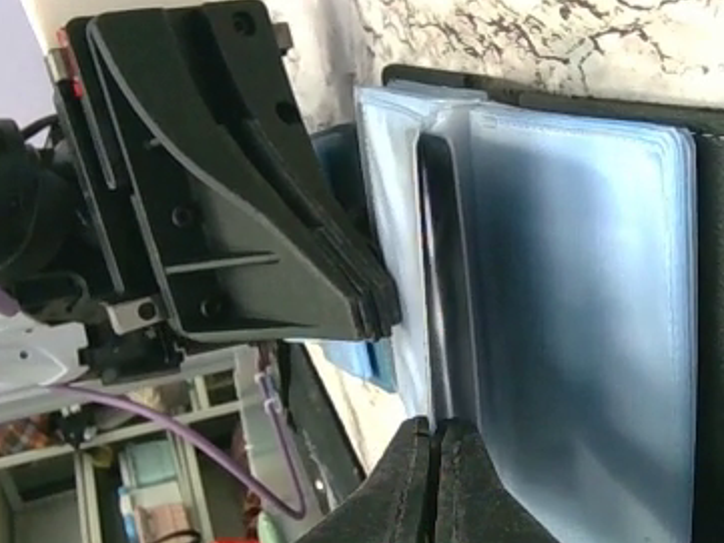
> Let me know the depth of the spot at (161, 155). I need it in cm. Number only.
25.2
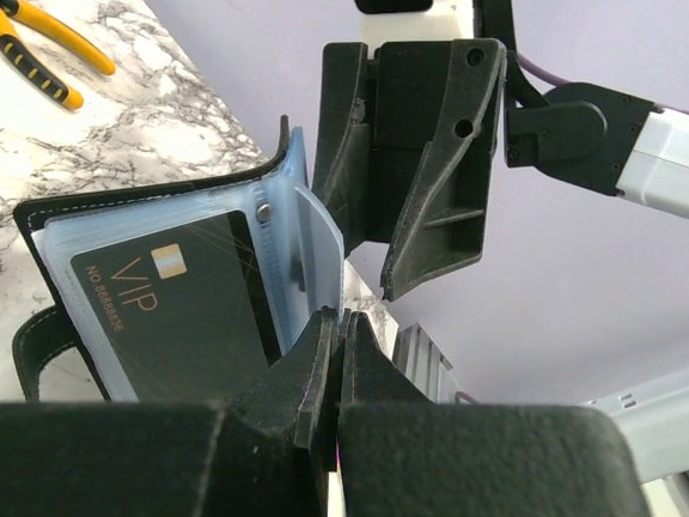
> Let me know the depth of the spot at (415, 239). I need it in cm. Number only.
18.4
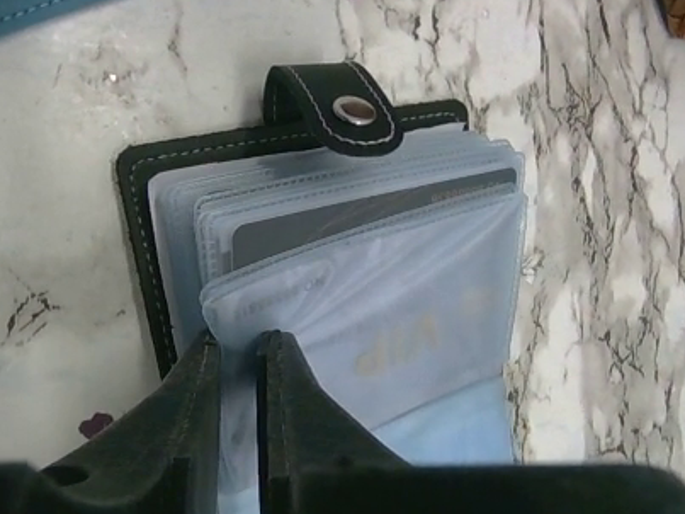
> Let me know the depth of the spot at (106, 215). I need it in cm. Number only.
16.0
